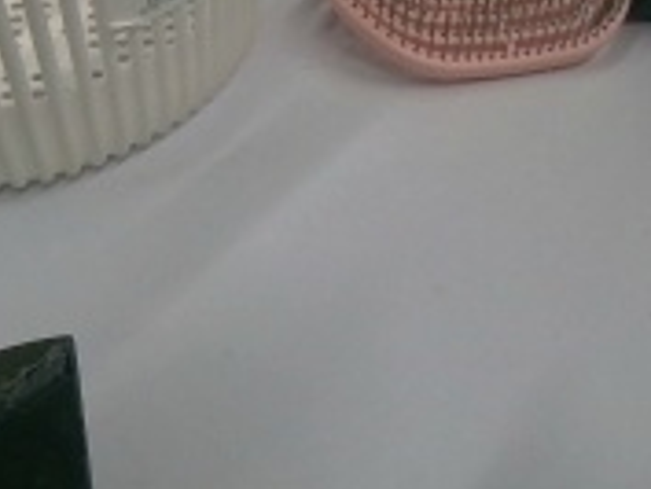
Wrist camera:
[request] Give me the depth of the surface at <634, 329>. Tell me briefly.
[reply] Close to 214 mm.
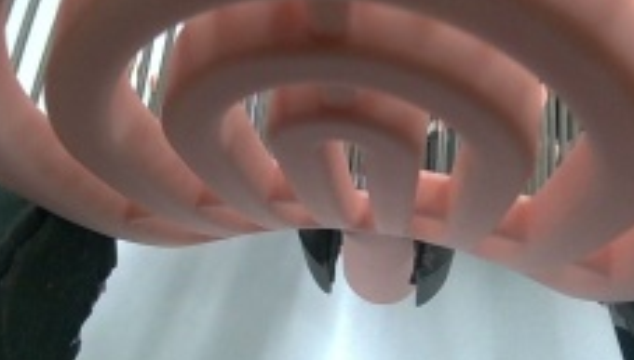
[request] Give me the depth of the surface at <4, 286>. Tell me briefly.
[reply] Close to 67 mm.
